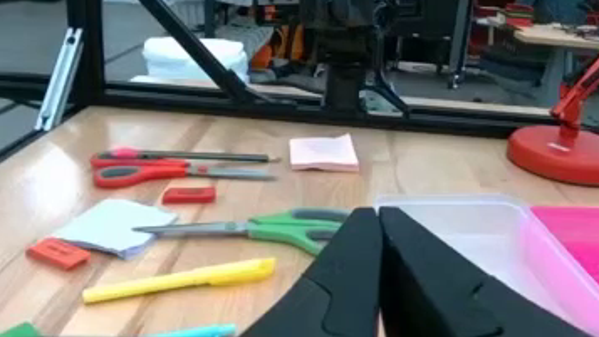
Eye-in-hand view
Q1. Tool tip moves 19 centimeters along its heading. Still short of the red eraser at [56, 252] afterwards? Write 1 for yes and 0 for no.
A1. 1

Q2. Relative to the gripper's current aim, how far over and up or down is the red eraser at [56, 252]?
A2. 21.1 centimeters to the left and 17.1 centimeters down.

